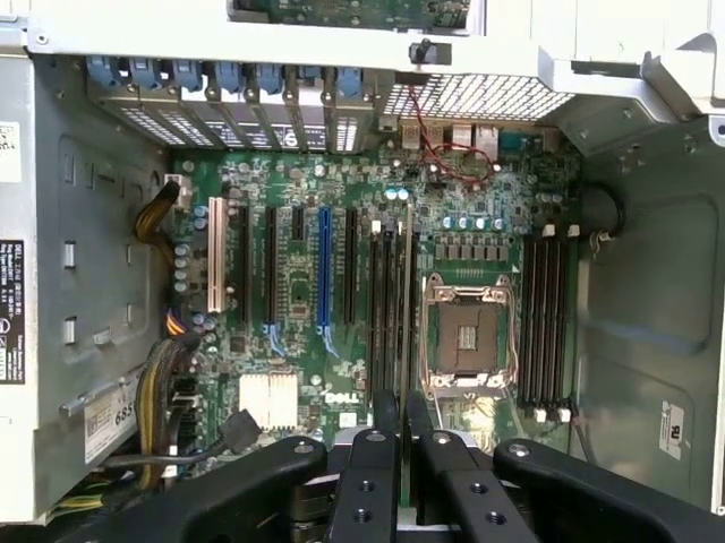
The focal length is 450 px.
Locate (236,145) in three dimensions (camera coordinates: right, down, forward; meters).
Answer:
(-0.095, -0.100, 0.336)

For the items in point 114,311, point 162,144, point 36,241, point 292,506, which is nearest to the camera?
point 292,506

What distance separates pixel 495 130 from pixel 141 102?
0.236 m

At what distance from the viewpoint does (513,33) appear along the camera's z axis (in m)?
0.376

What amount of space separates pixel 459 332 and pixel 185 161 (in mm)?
257

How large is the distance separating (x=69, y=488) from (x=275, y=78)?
24.1 centimetres

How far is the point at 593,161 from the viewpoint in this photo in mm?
347

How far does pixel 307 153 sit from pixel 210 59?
158 mm

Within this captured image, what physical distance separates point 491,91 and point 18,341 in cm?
26.8

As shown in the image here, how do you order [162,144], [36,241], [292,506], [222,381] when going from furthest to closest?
[222,381] → [162,144] → [36,241] → [292,506]

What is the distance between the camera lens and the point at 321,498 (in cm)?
9.8

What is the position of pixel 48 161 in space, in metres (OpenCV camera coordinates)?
(-0.146, -0.054, 0.206)

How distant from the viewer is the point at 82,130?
23.2 cm

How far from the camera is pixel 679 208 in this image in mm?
264

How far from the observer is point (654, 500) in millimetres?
81

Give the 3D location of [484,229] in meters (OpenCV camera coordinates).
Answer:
(0.099, -0.039, 0.361)

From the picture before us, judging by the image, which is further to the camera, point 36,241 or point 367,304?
point 367,304

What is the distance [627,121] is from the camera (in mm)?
251

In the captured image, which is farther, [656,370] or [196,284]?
[196,284]

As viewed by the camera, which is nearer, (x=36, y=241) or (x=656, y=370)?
(x=36, y=241)

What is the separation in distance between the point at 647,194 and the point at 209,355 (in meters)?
0.337

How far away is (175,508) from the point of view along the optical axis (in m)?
0.078

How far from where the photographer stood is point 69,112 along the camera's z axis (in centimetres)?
22.0
